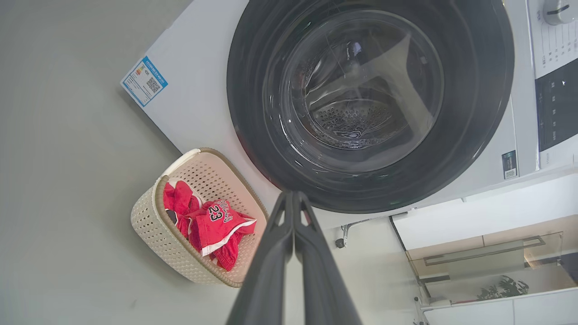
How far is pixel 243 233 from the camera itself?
482 millimetres

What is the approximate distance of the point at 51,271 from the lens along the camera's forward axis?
1.007ft
